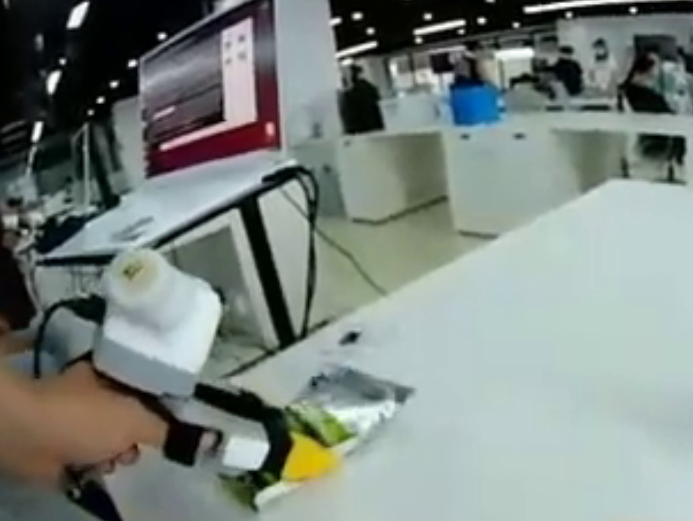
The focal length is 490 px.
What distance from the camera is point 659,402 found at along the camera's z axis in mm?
325

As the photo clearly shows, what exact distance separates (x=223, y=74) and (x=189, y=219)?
259mm

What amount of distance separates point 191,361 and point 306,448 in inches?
4.56

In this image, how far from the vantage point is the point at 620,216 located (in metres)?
0.829

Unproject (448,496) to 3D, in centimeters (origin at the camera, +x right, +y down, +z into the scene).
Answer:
(6.7, 15.7, 29.1)

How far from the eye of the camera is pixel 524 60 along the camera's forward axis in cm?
503.6

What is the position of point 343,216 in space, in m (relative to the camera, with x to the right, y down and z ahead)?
(-0.033, -0.389, 4.316)

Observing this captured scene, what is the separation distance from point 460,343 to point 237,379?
0.236m

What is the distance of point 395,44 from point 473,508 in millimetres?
5772

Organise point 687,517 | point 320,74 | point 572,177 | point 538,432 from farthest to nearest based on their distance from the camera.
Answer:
point 320,74 → point 572,177 → point 538,432 → point 687,517

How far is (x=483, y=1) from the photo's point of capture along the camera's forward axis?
5063 millimetres

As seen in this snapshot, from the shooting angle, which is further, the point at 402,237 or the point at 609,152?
the point at 402,237

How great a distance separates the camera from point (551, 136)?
254.0cm

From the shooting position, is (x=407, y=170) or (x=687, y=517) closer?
(x=687, y=517)

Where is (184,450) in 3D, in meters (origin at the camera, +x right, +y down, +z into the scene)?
(-0.103, 0.114, 0.272)

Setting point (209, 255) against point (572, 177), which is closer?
point (209, 255)

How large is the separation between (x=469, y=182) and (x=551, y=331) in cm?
266.1

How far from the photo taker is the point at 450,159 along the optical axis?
9.988 ft

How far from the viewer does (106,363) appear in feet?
0.810

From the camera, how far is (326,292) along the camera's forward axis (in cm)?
272.2

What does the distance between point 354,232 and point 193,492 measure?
350.0 cm

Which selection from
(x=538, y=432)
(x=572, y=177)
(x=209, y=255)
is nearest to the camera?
(x=538, y=432)

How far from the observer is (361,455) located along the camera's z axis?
13.83 inches
